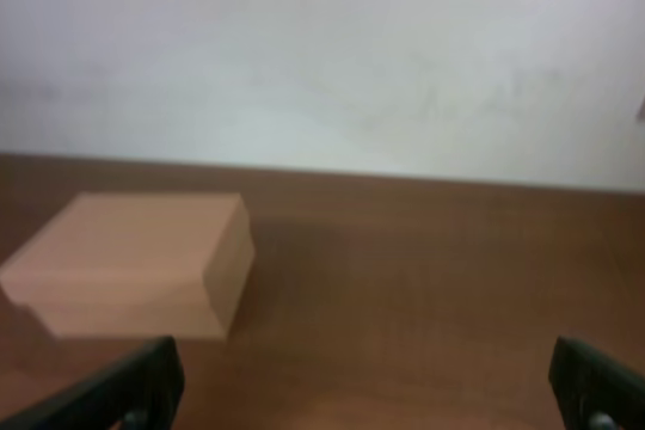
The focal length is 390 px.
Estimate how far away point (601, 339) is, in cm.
42.0
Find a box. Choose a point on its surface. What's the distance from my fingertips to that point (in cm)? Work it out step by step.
Where the fingertips would meet: at (368, 356), depth ≈ 9.5 cm
Box: at (131, 268), depth ≈ 36.7 cm
Forward = object depth - fingertip depth = 36.7 - 9.5 = 27.2 cm
Right of the fingertips ≈ -22.6 cm
Down from the fingertips ≈ 1.7 cm
Distance = √(forward² + right² + down²) = √(27.2² + (-22.6)² + 1.7²) = 35.4 cm
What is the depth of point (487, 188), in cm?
66.1
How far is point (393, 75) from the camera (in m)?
0.590
